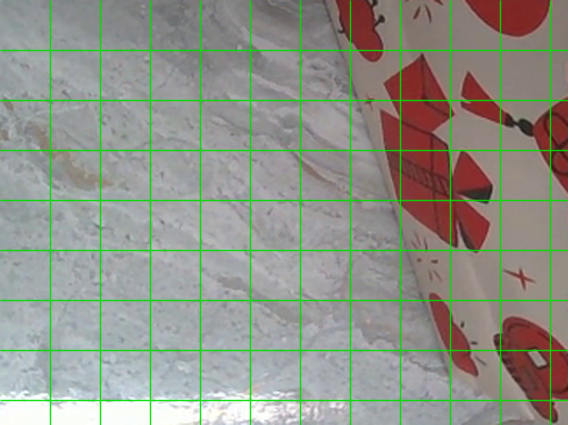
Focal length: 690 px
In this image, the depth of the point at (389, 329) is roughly 32cm.
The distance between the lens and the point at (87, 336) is 26cm.
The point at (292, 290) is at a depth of 30cm.
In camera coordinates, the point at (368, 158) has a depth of 30cm.
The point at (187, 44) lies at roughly 26cm from the camera.
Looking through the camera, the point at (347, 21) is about 28cm away.
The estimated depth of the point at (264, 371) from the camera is 30cm.
